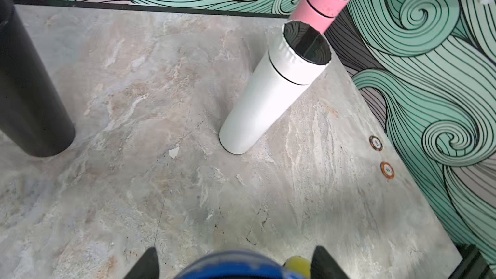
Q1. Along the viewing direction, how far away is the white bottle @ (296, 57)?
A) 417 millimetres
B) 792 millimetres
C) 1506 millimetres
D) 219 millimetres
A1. D) 219 millimetres

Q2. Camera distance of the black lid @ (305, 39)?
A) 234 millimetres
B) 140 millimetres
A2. A) 234 millimetres

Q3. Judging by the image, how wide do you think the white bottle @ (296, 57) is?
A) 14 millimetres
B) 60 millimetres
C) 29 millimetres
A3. B) 60 millimetres

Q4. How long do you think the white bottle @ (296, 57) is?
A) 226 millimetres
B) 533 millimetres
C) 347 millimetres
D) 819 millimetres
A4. A) 226 millimetres

